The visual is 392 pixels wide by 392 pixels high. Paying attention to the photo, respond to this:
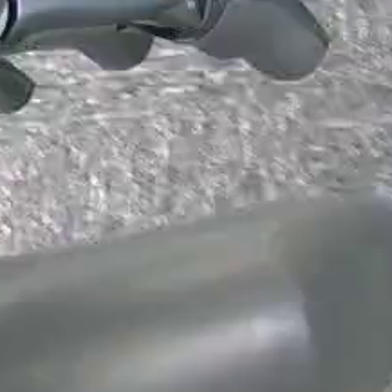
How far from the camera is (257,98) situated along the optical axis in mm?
297

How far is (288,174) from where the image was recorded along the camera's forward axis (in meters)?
0.289

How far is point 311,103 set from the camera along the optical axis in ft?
0.952

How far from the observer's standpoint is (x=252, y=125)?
296 millimetres

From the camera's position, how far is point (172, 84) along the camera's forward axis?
308mm

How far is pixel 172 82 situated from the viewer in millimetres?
308

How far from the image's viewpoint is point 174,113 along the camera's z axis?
306mm

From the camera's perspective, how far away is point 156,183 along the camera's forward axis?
306 mm
